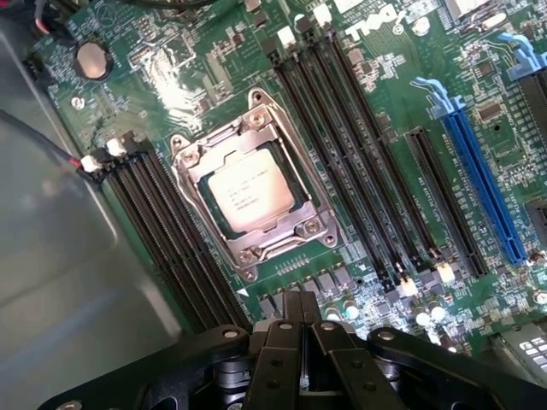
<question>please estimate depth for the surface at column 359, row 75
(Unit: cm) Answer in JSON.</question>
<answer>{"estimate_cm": 18.3}</answer>
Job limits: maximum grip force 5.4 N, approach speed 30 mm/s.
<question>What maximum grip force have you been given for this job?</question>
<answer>5.4 N</answer>
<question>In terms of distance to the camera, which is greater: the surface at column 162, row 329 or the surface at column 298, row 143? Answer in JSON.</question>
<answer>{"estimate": "surface at column 162, row 329"}</answer>
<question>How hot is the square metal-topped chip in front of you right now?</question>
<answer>Can't tell from a photo.</answer>
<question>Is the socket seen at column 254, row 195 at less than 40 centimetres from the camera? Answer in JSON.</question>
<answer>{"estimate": true}</answer>
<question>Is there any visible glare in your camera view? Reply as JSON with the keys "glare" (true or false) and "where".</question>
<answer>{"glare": true, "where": "on the upper left part of the green board"}</answer>
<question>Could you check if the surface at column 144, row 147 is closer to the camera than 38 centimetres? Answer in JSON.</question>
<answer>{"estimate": true}</answer>
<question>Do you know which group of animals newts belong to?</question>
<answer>Amphibians</answer>
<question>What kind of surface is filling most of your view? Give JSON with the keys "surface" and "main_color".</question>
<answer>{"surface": "circuit board", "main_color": "green"}</answer>
